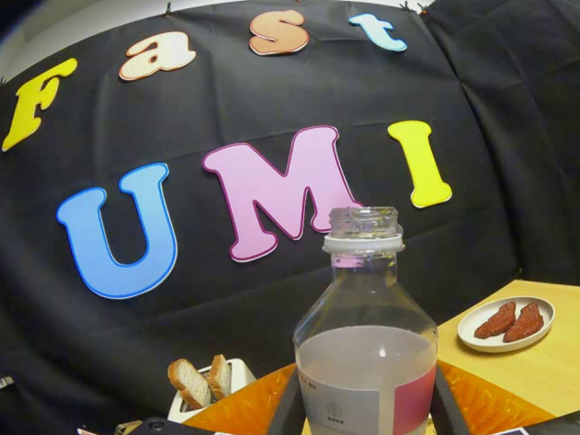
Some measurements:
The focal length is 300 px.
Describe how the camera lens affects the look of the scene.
wide-angle, with curved distortion
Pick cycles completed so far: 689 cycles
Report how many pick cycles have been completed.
So far, 689 pick cycles have been completed.
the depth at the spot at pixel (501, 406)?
About 0.067 m
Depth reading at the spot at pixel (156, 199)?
About 0.642 m
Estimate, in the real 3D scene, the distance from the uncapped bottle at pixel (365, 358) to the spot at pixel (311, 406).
About 0.041 m
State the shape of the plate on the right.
oval
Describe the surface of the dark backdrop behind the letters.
plain black with creases
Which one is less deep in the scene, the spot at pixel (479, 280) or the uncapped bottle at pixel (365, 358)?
The uncapped bottle at pixel (365, 358)
